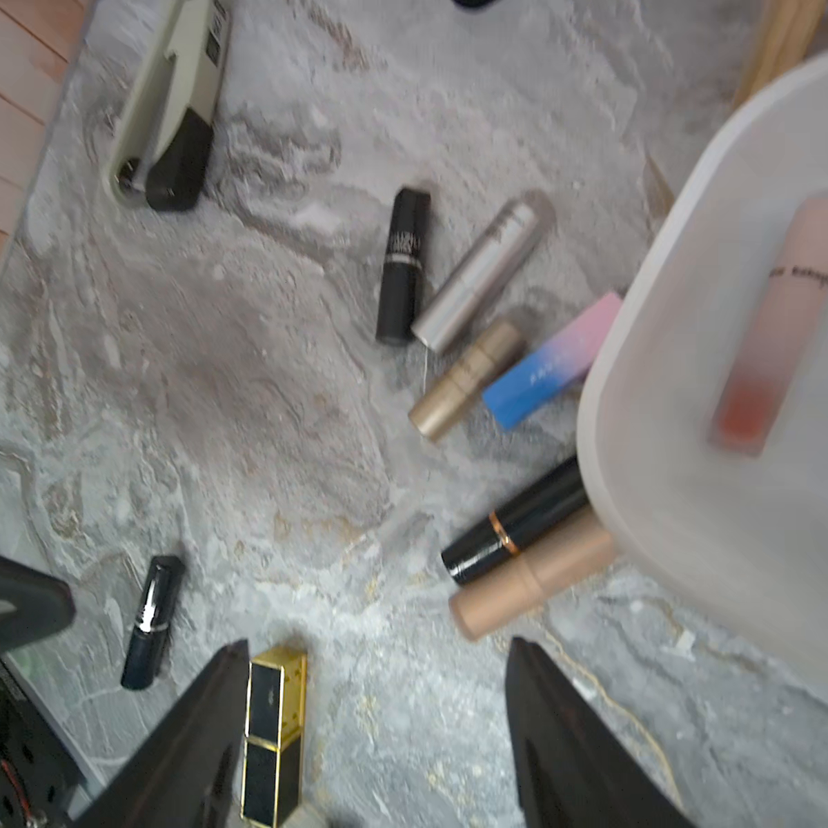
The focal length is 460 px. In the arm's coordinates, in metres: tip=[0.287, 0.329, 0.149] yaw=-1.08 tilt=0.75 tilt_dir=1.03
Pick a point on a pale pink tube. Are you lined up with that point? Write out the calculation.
Pale pink tube: at (820, 234)
Where the gripper would land if lowered straight down: (512, 578)
Gap right in the picture ≈ 0.113 m
Gap up in the picture ≈ 0.121 m
Picture right, in the arm's axes = (cos(yaw), sin(yaw)) = (cos(-1.08), sin(-1.08)) = (0.471, -0.882)
Picture up, in the arm's axes = (-sin(yaw), cos(yaw)) = (0.882, 0.471)
Move = gap right × picture right + gap up × picture up = 0.113 × (0.471, -0.882) + 0.121 × (0.882, 0.471) = (0.160, -0.043) m
New position = tip + move = (0.287, 0.329) + (0.160, -0.043) = (0.447, 0.286) m
Distance to move = √(0.160² + (-0.043)²) = 0.166 m
Lined up (within 0.02 m)? 0.166 ≥ 0.02, so no
